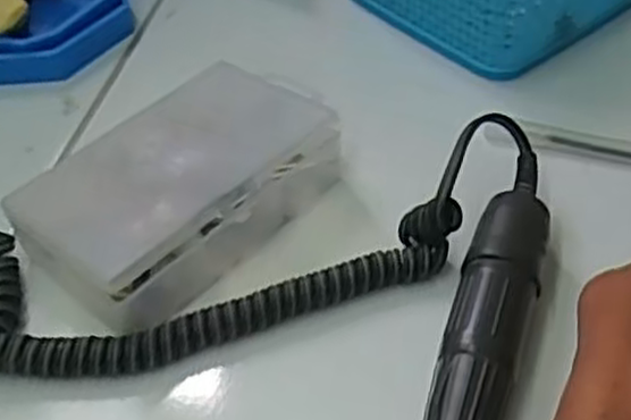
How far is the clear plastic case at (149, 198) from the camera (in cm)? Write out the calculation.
Edges: (53, 278), (325, 104)
Real size ~ 12.9 cm
Apparent size = sqrt((325 - 53)**2 + (278 - 104)**2) = 323 px
Focal length ~ 830 px
Distance from the camera = focal length * real size / apparent size = 830 * 12.9 / 323 = 33.1 cm
